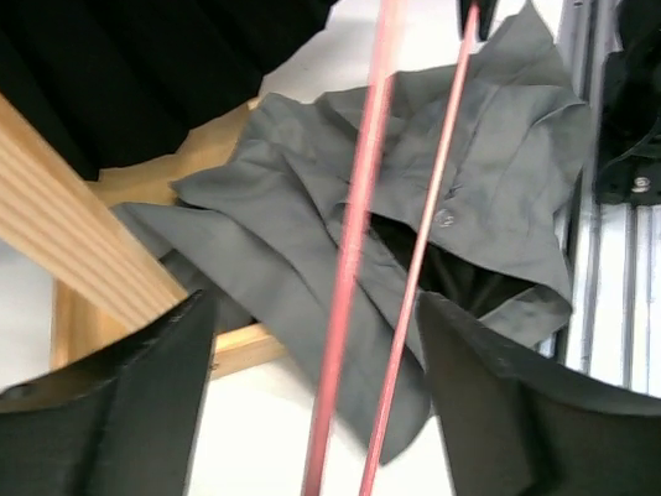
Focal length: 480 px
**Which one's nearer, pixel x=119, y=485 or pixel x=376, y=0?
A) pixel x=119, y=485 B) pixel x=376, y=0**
A

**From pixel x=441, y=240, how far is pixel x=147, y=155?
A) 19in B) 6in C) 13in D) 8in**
C

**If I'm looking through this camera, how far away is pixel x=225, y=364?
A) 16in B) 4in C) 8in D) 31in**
A

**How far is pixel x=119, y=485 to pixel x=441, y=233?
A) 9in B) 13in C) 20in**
B

